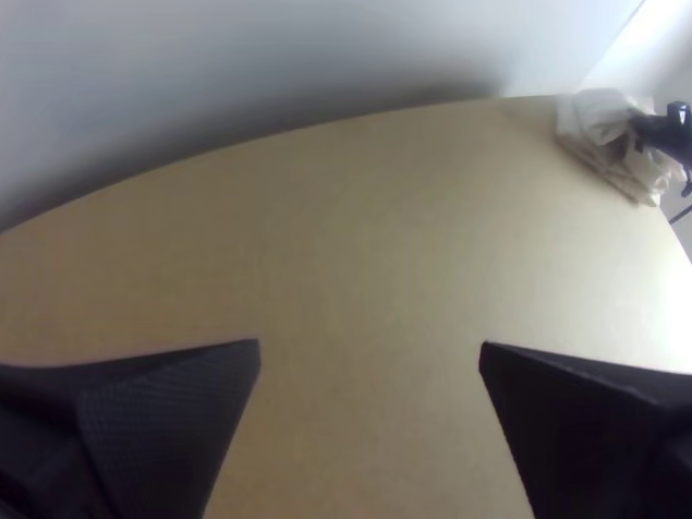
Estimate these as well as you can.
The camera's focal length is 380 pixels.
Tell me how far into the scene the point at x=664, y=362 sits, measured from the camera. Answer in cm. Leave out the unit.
43.8
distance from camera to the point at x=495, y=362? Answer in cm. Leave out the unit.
9.5
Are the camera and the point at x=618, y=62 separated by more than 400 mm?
Yes
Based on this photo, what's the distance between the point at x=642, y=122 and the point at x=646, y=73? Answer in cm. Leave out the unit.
97.6
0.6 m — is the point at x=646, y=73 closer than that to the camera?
No
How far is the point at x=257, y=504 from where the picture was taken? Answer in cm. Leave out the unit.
28.1
